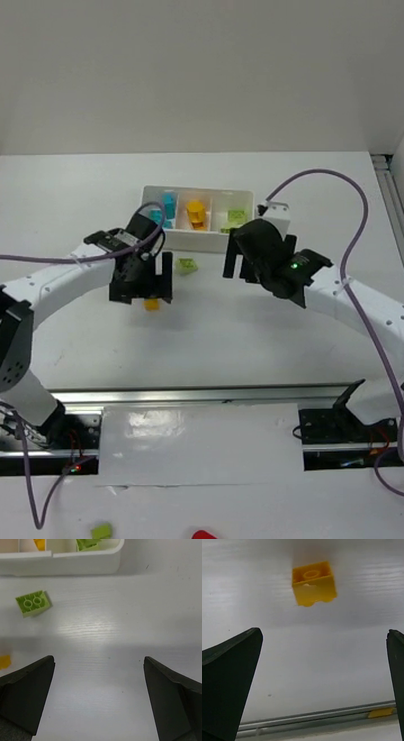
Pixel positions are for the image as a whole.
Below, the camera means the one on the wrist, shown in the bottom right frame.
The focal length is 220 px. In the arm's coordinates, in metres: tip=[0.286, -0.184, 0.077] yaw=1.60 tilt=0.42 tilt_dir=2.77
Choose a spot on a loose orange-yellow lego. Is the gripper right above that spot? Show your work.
Loose orange-yellow lego: at (314, 583)
Where the gripper would land: (312, 595)
Offset right in the picture: about 0.000 m
Offset up in the picture: about 0.024 m
Picture right, in the arm's axes = (cos(yaw), sin(yaw)) = (cos(1.60), sin(1.60)) = (-0.029, 1.000)
Picture up, in the arm's axes = (-sin(yaw), cos(yaw)) = (-1.000, -0.029)
Move = offset right * picture right + offset up * picture up = 0.000 * (-0.029, 1.000) + 0.024 * (-1.000, -0.029) = (-0.024, -0.001) m
New position = tip + move = (0.286, -0.184) + (-0.024, -0.001) = (0.262, -0.185) m
Length of the move = sqrt((-0.024)^2 + (-0.001)^2) = 0.024 m
Lined up (within 0.02 m)? 0.024 >= 0.02, so no
